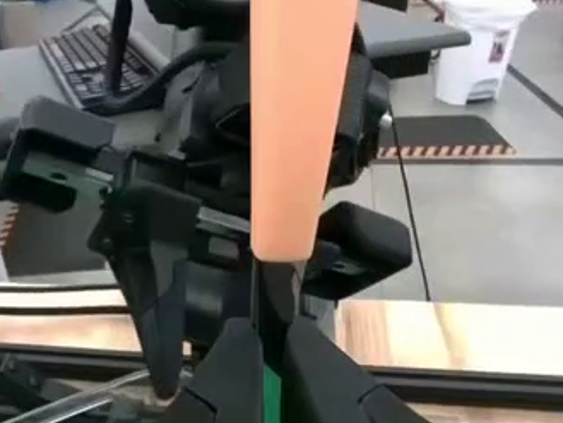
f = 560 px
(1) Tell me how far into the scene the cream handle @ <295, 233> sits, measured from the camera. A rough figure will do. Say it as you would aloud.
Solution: one hundred millimetres
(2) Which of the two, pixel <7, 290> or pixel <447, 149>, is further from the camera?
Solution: pixel <447, 149>
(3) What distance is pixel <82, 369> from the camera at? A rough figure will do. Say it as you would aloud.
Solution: four hundred twenty-seven millimetres
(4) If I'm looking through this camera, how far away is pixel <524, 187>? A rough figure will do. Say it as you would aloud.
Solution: two thousand seven hundred thirteen millimetres
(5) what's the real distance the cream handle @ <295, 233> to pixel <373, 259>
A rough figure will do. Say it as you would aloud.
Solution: one hundred seventy millimetres
